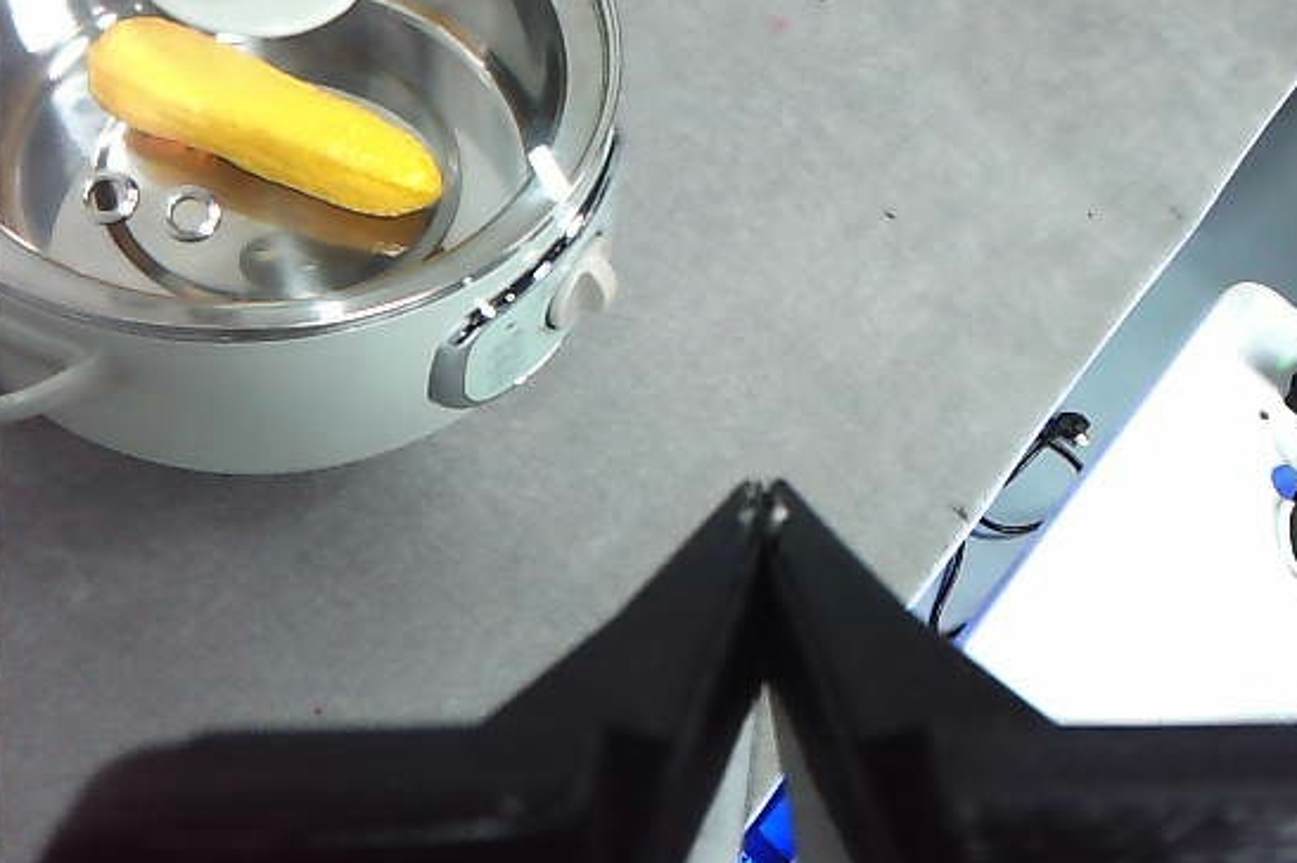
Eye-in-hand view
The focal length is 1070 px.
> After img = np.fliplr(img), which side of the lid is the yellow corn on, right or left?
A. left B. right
B
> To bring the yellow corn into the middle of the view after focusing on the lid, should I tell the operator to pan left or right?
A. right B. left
B
